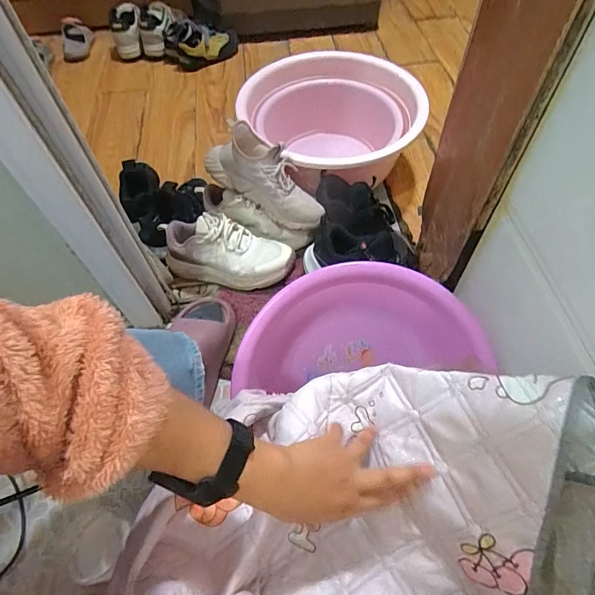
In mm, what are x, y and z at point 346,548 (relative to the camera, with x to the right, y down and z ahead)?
(55, 283, 456)

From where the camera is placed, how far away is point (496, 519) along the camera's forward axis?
37.8cm

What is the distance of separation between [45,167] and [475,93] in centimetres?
50.3

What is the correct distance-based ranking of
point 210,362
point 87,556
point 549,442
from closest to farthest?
point 549,442 → point 87,556 → point 210,362

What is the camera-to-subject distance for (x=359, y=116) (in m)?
0.961

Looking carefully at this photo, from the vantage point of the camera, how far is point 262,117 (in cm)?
94.3

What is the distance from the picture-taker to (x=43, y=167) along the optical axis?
0.441 meters

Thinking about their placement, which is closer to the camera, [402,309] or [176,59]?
[402,309]

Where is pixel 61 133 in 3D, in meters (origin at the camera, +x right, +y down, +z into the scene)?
(-0.254, -0.176, 0.436)

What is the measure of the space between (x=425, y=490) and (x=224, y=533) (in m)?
0.218

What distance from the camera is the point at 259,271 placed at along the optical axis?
0.732 m

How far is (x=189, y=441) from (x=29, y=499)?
0.472m

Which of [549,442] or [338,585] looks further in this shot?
[338,585]

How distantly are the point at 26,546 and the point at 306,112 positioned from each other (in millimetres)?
972

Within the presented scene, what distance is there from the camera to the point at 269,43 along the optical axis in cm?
128.7

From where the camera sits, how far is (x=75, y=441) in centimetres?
25.2

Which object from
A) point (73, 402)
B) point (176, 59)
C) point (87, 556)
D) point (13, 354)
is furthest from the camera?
point (176, 59)

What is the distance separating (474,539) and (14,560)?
0.617 metres

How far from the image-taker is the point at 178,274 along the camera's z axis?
78.5cm

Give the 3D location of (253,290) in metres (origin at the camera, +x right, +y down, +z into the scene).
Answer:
(-0.082, -0.013, 0.749)

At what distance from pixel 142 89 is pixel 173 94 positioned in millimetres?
117

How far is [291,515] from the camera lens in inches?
14.59

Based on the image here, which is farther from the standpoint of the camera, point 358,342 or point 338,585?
point 358,342
